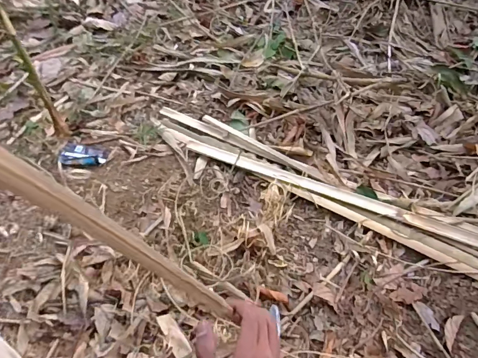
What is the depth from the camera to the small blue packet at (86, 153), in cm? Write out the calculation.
Edges: (59, 153), (107, 159)
Physical span across the line of sight ≈ 11.0 cm
Apparent span = √((107 - 59)² + (159 - 153)²) = 48 px
Focal length ≈ 390 px
Depth = focal length · physical span / apparent span = 390 · 11.0 / 48 = 89.4 cm
